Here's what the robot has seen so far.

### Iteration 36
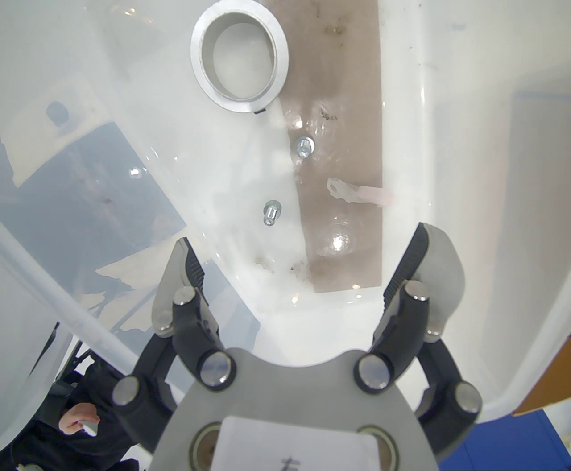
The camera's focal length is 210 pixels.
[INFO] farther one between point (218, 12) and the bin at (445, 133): The bin at (445, 133).
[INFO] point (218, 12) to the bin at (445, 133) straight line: 144 millimeters.

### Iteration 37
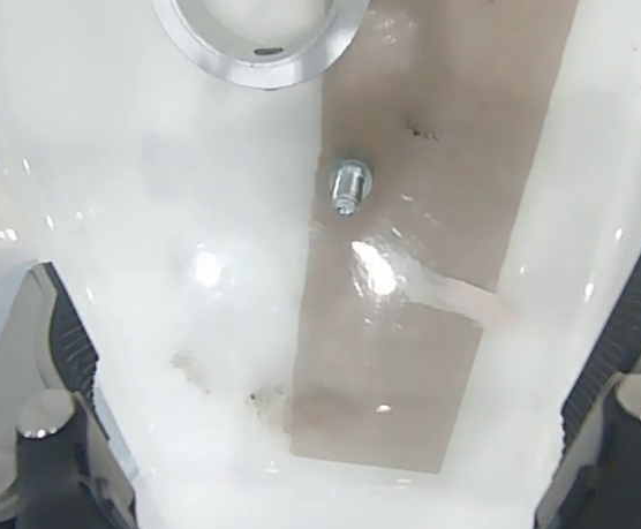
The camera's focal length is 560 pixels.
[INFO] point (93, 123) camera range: 153 millimeters.
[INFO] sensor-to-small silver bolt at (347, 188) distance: 149 millimeters.
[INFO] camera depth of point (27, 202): 170 millimeters.
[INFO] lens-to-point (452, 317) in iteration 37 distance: 183 millimeters.
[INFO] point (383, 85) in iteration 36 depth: 121 millimeters.
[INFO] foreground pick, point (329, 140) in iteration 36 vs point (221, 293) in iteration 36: Point (329, 140) in iteration 36.
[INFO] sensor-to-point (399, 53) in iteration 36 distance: 113 millimeters.
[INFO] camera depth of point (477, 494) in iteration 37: 239 millimeters.
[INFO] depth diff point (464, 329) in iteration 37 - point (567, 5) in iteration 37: 61 millimeters.
